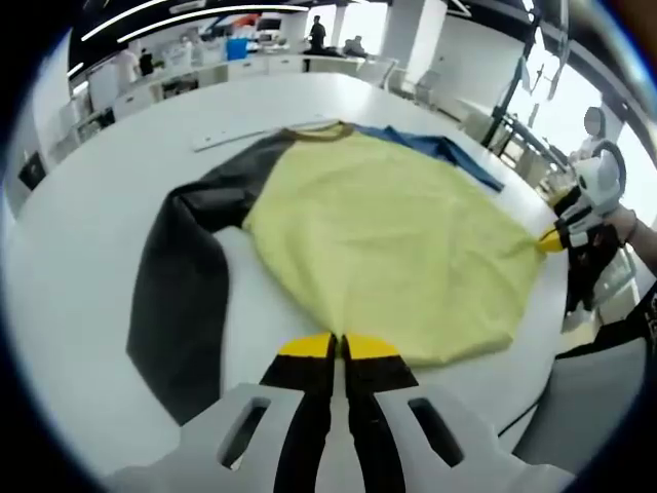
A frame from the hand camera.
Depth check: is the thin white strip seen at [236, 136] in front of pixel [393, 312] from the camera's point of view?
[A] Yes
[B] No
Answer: B
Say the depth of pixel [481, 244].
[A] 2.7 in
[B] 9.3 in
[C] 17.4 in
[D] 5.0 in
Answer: B
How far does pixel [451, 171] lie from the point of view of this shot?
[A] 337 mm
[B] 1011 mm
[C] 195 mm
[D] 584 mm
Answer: A
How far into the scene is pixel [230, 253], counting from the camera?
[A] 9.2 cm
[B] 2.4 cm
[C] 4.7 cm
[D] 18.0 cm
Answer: D
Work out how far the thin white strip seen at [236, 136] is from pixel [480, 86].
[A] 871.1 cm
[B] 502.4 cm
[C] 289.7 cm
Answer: B
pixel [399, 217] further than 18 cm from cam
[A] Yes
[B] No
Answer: A
